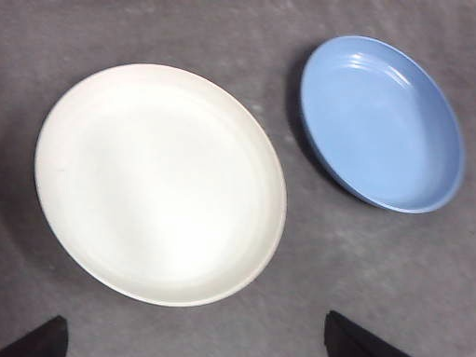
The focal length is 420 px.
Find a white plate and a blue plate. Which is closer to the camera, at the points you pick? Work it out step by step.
White plate: at (160, 181), depth ≈ 35.2 cm
Blue plate: at (382, 125), depth ≈ 46.2 cm
Comparison: 35.2 < 46.2
Closer to the camera: white plate
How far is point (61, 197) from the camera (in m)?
0.312
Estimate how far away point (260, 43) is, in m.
0.442
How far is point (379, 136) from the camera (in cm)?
45.5
